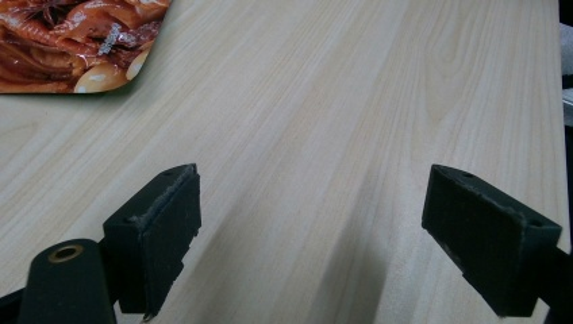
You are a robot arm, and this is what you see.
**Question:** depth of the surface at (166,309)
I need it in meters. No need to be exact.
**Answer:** about 0.10 meters

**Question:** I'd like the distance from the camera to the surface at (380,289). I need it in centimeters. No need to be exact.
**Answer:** about 11 centimeters

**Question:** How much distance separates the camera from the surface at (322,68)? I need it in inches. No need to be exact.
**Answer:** about 6 inches

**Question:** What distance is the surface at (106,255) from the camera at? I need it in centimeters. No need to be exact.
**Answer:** about 6 centimeters

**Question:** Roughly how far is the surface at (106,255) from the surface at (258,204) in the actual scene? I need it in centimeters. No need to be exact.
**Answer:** about 6 centimeters

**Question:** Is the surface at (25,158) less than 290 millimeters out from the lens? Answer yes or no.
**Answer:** yes

